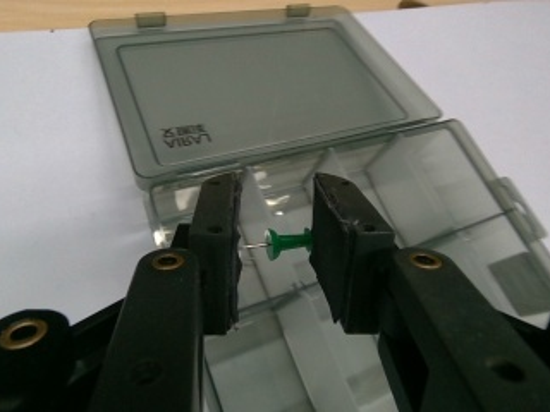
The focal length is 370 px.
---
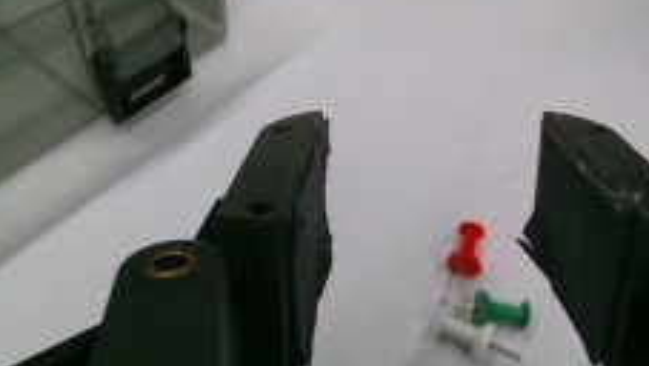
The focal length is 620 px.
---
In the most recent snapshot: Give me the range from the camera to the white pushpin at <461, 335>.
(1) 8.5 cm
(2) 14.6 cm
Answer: 2
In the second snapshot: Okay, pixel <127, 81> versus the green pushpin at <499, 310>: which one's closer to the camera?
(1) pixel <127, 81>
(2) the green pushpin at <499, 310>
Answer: 2
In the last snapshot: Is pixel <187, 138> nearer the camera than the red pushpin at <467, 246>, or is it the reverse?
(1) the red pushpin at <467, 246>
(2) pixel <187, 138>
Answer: 1
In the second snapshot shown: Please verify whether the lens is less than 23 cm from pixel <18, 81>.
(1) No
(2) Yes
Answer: 2
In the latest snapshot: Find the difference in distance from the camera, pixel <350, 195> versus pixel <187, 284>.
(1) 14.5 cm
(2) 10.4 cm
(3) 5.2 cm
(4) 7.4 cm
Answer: 2
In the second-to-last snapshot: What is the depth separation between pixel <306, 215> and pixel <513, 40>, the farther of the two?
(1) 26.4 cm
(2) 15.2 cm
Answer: 2
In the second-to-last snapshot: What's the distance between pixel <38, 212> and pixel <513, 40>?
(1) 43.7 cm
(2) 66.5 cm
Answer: 1
